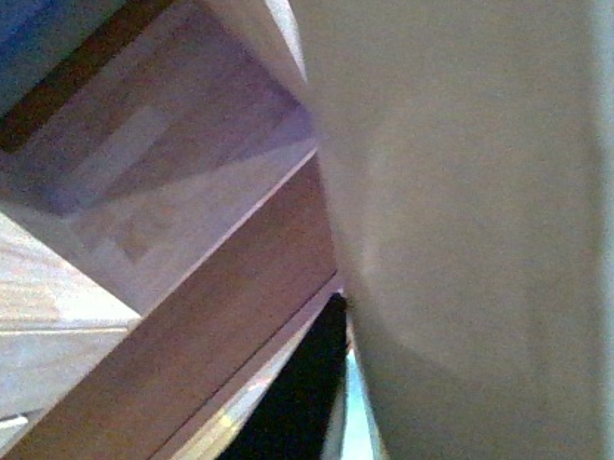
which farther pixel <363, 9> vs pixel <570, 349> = pixel <363, 9>
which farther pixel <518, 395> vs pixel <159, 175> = pixel <159, 175>
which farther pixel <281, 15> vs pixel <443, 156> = pixel <281, 15>
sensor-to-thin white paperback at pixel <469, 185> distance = 0.071 m
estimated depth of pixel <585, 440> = 0.063 m
